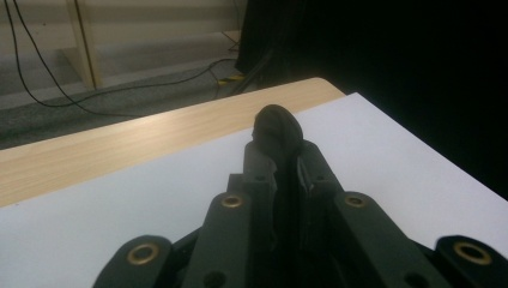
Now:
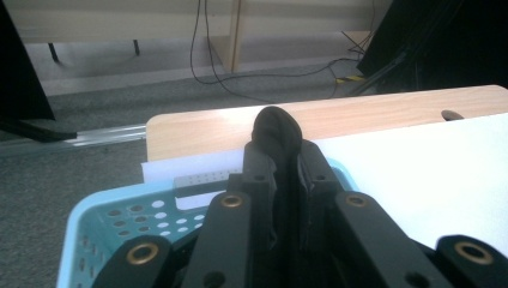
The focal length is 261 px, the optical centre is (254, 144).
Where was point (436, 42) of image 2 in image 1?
[295, 36]
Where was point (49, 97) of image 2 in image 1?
out of view
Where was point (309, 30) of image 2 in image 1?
[176, 34]
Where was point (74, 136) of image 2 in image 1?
out of view
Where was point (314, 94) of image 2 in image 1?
[195, 99]
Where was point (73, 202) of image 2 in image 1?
out of view
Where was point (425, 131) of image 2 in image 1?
[221, 144]
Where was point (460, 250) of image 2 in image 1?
on the gripper
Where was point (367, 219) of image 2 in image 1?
on the gripper
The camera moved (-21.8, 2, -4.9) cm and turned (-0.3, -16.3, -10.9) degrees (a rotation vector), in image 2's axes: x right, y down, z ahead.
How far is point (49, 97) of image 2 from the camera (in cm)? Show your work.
Same point in image 1: out of view, so can't triangulate
Estimated depth ~ 120.4 cm
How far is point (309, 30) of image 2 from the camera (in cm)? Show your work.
Same point in image 1: (176, 34)
Lens distortion: small
Without the rotation = (176, 34) rotated by (0.3, 16.3, 10.9) degrees = (273, 30)
Disparity in x = 273 - 309 = -36 px
Pixels from centre = 273 - 254 = 19 px
Depth = (focal length * move right - pixels from centre * move ahead) / disparity = (261 * (-21.8) - 19 * (-4.9)) / (-36) = (-5689.8 - (-93.1)) / (-36) = -5596.7 / (-36) = 155.5 cm
